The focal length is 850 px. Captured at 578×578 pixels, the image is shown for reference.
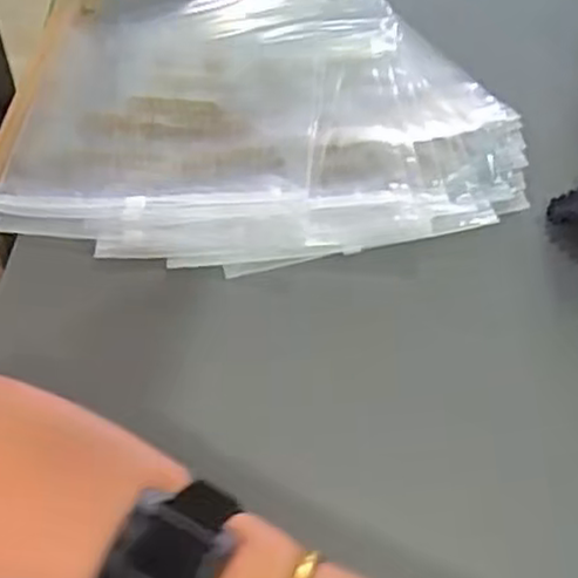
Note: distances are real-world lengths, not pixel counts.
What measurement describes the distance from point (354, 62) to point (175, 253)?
0.737 ft

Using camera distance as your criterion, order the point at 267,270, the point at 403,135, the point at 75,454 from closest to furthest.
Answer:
the point at 75,454
the point at 267,270
the point at 403,135

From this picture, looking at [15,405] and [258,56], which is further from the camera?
[258,56]

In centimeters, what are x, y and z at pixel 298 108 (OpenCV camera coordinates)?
(0.6, -12.4, 57.9)

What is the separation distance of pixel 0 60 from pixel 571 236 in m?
0.540

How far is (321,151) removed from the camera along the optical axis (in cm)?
54.9

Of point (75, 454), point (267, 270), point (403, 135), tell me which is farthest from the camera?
point (403, 135)

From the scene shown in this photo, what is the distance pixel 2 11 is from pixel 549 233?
1.678ft

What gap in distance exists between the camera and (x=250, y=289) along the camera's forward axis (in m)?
0.505

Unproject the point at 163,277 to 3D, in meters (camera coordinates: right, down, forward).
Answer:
(-0.074, -0.007, 0.498)

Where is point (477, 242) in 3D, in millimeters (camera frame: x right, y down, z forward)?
(112, -29, 517)

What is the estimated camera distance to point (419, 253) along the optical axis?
1.686 feet

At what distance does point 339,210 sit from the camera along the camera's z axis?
20.02 inches

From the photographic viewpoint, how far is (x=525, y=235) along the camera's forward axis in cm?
52.9

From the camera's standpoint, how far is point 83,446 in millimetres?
293

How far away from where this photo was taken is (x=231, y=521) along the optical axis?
292 millimetres

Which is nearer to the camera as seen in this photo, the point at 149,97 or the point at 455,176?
the point at 455,176

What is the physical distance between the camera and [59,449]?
29.0 cm

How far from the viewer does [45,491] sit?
278mm

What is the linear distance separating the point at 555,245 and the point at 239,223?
193 mm

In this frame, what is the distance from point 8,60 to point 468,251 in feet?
1.635

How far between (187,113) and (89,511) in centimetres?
36.2
